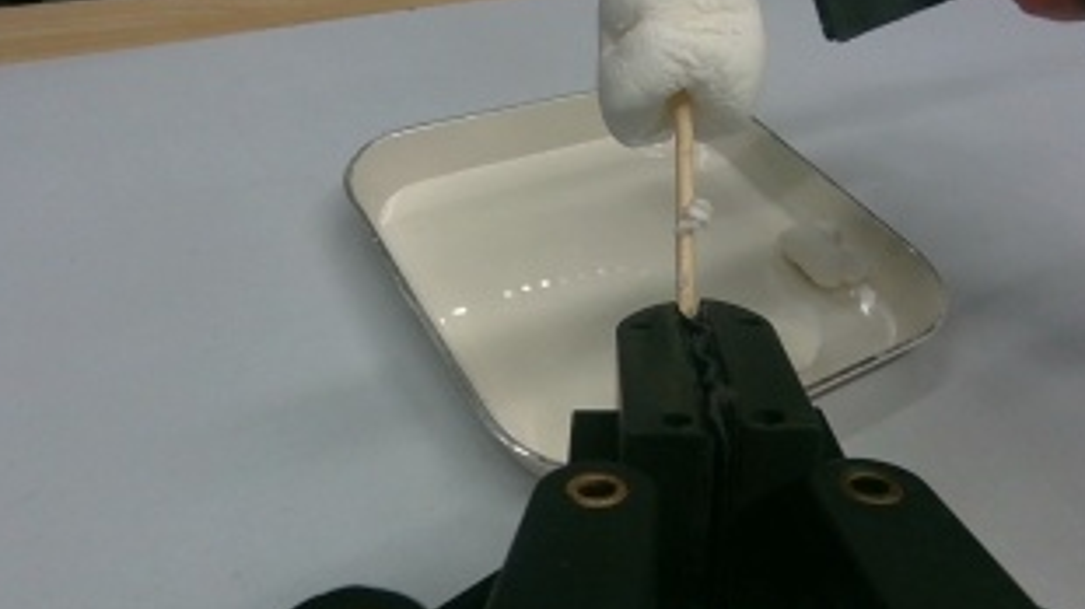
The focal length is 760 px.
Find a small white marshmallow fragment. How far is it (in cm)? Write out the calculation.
Position in the image: (813, 246)
Endpoints: (795, 228), (852, 285)
Apparent span = sqrt((852 - 795)^2 + (285 - 228)^2) = 81 px
Actual span ≈ 2.9 cm
Distance = focal length * actual span / apparent span = 760 * 2.9 / 81 = 27.2 cm
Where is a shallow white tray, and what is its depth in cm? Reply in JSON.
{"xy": [516, 208], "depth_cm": 26.1}
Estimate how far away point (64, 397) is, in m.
0.192
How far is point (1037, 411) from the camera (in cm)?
22.8
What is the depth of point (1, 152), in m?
0.254
